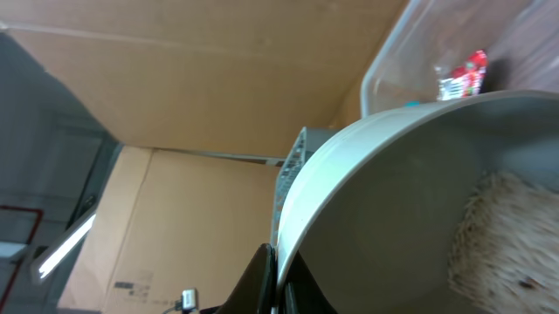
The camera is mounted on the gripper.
Input: what depth is the spot at <226, 265> at
Output: From the lens, the spot at <226, 265> is about 101.1 cm away.
Input: How far are the spot at <183, 166> and the spot at <452, 64> from each other?
Output: The actual distance between the spot at <183, 166> and the spot at <452, 64> is close to 97.0 cm.
Input: How much is the distance from the bowl at pixel <393, 191> to the spot at <467, 203>?
Output: distance from the bowl at pixel <393, 191> to the spot at <467, 203> is roughly 4.2 cm
Input: So how far is the spot at <347, 276> from the spot at <226, 265>?
Output: Straight-line distance, the spot at <347, 276> to the spot at <226, 265>: 95.8 cm.
Input: does the bowl at pixel <393, 191> exceed 18 cm in distance from the camera
True or false?
Output: false
Input: what depth is the spot at <137, 143> at
Output: The camera is separated from the spot at <137, 143> by 103.4 cm.
